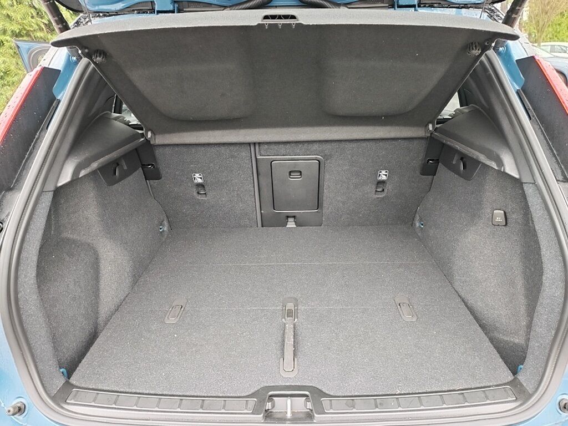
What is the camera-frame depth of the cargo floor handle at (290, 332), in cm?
108.1
